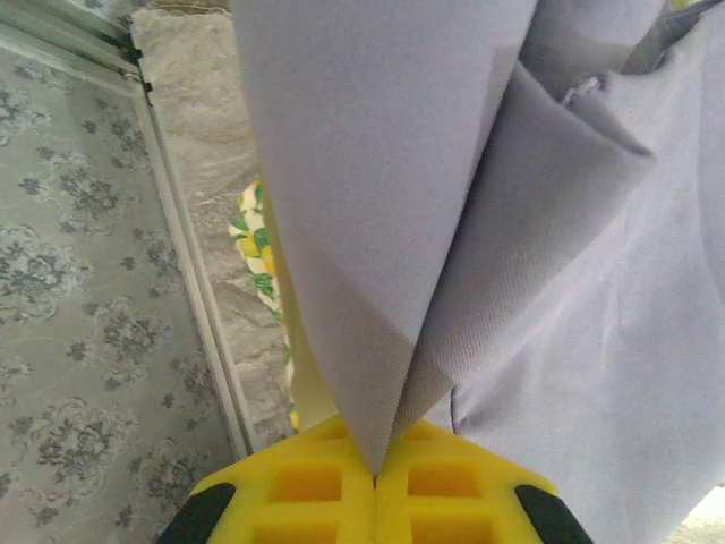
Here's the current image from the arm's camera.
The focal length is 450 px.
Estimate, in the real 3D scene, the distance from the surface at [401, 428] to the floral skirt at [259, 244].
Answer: 250 mm
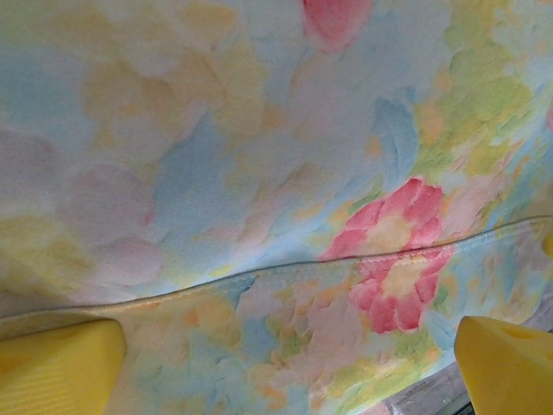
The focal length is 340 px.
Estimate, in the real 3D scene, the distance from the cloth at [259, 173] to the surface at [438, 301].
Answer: 105 mm
